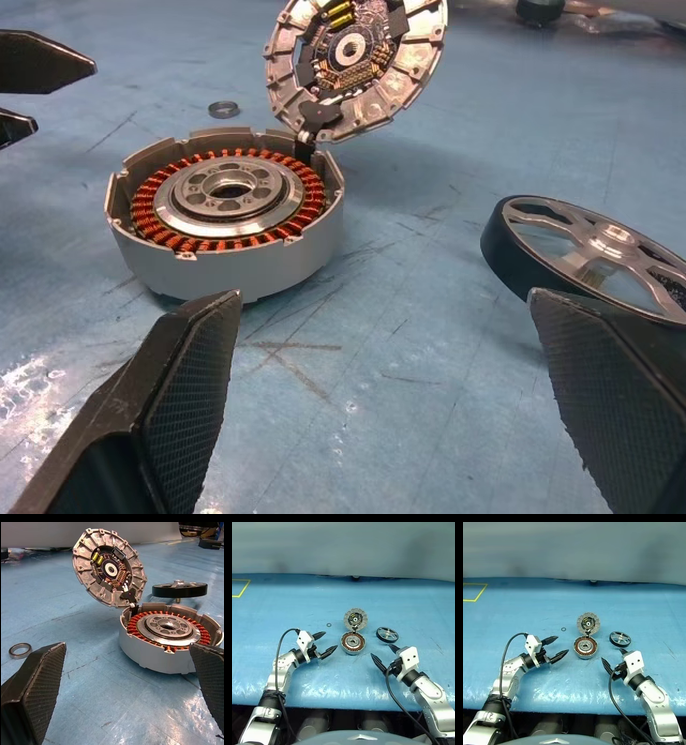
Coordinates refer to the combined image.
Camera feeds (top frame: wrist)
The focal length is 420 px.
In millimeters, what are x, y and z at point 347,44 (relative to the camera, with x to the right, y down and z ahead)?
(5, -105, 205)

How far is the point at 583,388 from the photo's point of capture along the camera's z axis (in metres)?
0.08

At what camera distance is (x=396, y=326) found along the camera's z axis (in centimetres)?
16.2

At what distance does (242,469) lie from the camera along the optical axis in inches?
4.83

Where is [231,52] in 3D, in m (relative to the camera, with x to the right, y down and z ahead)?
(-0.097, -0.189, 0.384)

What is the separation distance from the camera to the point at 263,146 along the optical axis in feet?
0.70

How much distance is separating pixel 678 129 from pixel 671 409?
0.34 meters

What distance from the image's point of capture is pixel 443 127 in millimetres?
287

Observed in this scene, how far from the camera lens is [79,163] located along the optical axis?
0.24 m

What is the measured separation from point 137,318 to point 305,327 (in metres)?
0.07

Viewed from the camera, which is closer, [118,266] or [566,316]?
[566,316]

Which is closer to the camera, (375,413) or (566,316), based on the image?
(566,316)

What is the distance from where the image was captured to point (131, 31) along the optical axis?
0.42m

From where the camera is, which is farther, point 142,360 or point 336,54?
point 336,54

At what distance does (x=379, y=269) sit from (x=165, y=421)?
13.1 centimetres

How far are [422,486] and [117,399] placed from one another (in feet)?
0.31

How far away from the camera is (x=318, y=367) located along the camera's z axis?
14.8 cm
